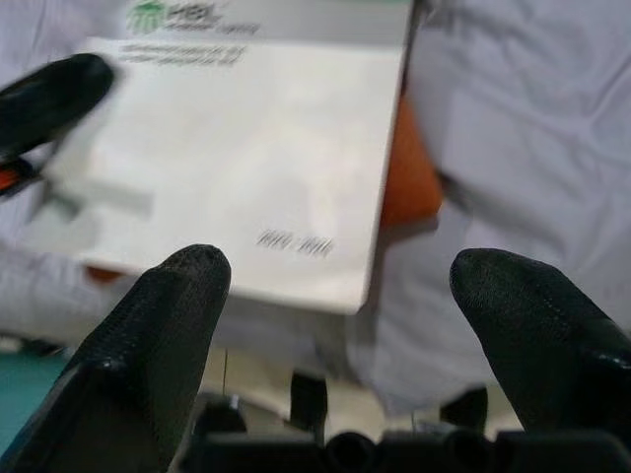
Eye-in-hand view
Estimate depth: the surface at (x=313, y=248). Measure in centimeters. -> 19.4 cm
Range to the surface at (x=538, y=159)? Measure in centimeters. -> 19.7 cm
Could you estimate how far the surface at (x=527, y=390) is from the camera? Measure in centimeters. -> 7.6 cm
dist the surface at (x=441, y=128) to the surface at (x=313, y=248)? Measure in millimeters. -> 95 mm
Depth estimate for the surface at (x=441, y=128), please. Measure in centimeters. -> 21.2 cm
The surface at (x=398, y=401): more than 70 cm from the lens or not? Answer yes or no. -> No
